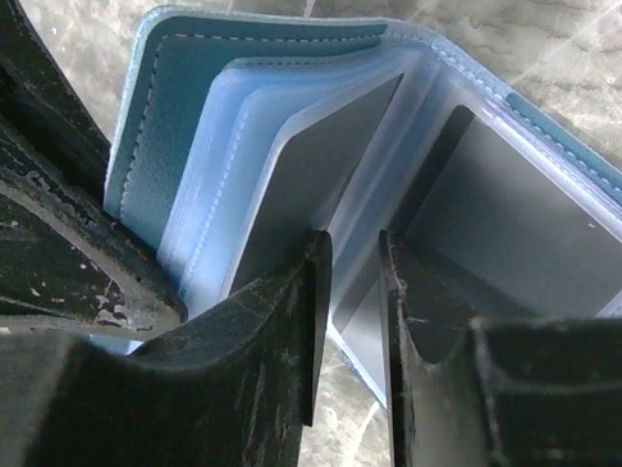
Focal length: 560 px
Query: what depth is the card holder @ [306, 126] at
A: 2.1 in
B: 4.1 in
Result: B
Query: What's the sideways correction so the jaws line up with the card holder @ [306, 126]?
Result: 0.3 in to the left
